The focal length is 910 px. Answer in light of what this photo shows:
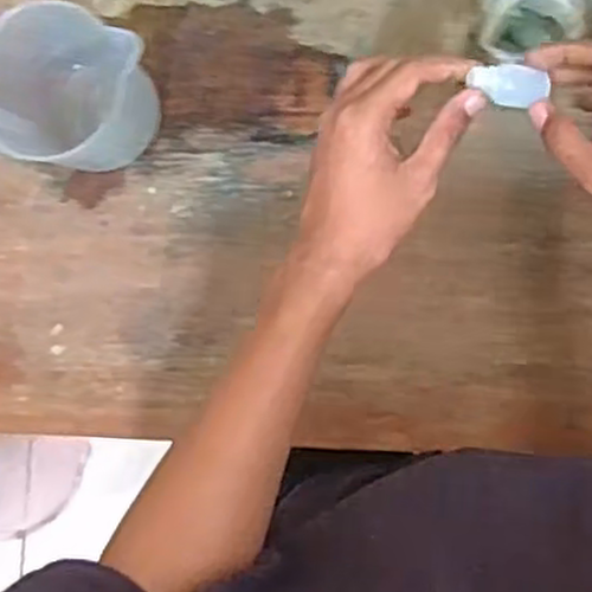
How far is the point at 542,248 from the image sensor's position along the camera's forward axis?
2.028 ft

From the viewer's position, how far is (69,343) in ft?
2.23

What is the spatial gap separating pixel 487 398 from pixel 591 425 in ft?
0.24

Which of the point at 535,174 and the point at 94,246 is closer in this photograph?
the point at 535,174

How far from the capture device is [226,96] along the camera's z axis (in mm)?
669

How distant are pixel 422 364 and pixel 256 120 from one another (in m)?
0.21

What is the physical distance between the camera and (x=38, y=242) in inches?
27.48

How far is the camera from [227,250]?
650mm

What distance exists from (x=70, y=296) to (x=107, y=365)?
0.188 feet

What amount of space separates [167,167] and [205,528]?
1.038ft

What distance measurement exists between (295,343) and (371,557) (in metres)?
0.11

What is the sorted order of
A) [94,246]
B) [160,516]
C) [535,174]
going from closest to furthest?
[160,516], [535,174], [94,246]

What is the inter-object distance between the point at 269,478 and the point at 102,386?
25.2 cm

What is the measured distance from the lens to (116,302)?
674 millimetres

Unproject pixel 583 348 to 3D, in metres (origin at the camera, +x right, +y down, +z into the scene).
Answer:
(0.201, 0.036, 0.617)

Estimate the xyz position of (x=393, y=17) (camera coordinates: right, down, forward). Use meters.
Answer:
(0.070, -0.200, 0.633)

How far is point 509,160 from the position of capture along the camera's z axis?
0.61 m

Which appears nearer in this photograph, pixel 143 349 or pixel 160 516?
pixel 160 516

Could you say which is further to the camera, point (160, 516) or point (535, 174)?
point (535, 174)

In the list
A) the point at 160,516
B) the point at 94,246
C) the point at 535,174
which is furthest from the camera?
the point at 94,246

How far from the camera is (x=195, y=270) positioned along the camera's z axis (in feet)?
2.13

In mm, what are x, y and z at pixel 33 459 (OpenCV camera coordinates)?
(-390, 244, 1439)

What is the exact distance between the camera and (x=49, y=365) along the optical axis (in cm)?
68.0
